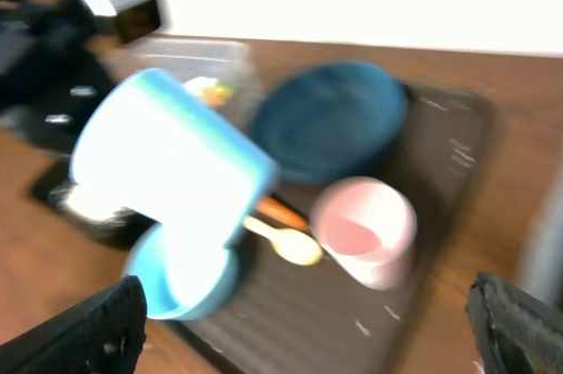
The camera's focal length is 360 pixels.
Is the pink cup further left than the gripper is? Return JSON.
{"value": false}

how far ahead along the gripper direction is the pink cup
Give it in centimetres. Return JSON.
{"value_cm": 21.1}

